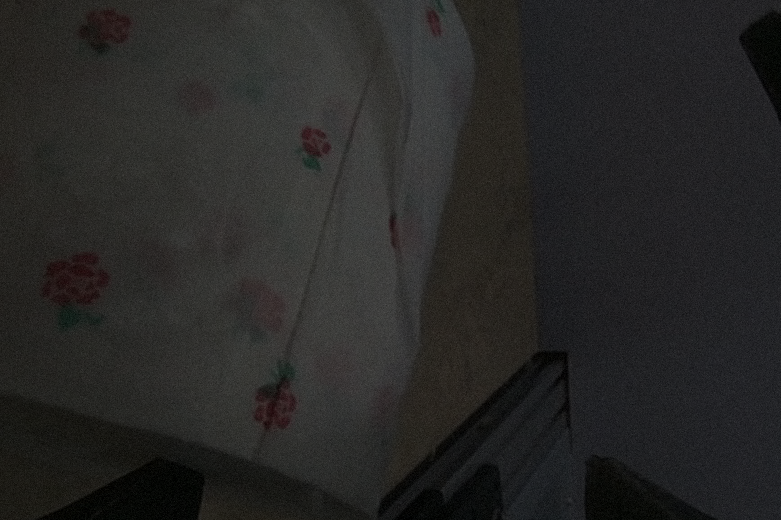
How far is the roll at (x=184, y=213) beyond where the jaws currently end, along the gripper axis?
1.1 cm

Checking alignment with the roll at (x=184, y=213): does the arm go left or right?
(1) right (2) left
(2)

